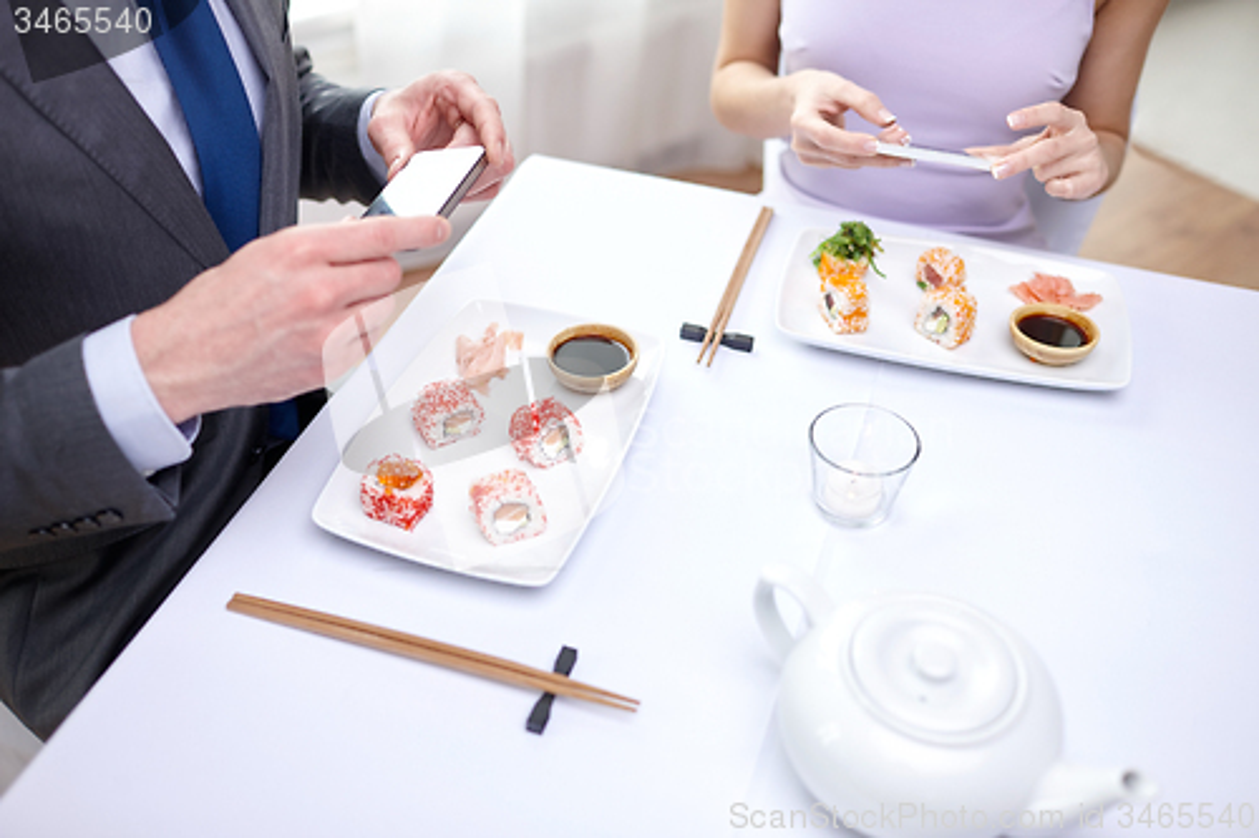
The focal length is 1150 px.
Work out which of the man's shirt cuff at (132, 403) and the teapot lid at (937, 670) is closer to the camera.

The teapot lid

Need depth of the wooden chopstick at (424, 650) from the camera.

602 mm

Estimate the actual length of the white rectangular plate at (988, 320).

255 mm

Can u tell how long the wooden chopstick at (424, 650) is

219 mm

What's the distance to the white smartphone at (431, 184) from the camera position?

727 mm

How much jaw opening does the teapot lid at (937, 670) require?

81 mm

